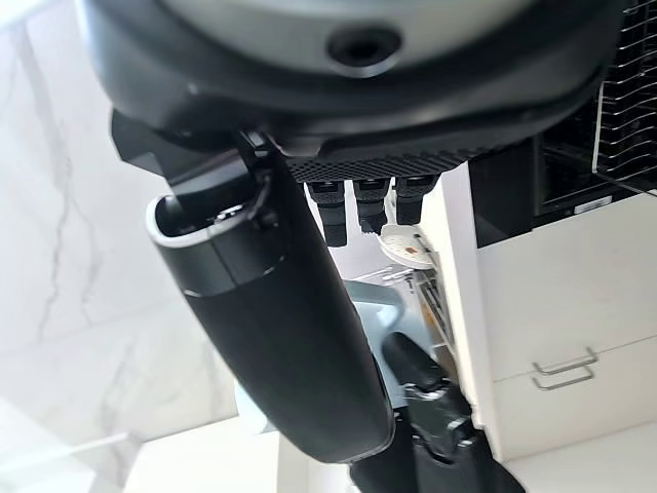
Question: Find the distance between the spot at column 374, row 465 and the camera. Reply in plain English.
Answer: 21.1 cm.

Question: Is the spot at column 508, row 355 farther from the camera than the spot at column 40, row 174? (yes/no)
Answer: No

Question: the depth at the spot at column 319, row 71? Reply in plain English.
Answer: Looks like 4.4 cm.

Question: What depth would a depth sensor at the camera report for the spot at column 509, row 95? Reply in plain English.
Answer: The spot at column 509, row 95 sits about 4.7 cm away.

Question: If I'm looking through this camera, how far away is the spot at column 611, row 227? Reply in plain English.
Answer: 53.4 cm.

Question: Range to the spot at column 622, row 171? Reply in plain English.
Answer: 47.2 cm from the camera.

